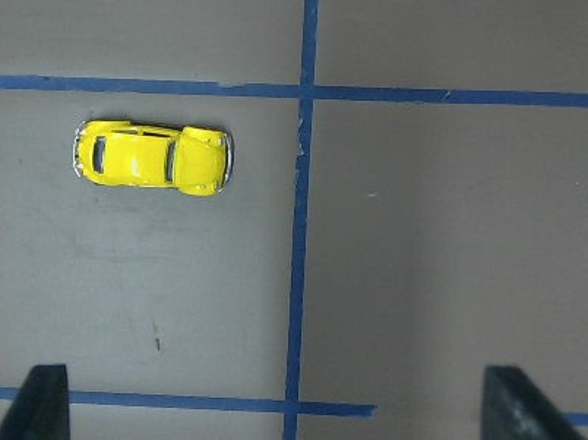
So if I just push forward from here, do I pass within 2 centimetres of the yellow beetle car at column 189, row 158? No
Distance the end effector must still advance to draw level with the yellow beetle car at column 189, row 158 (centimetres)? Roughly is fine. 31 centimetres
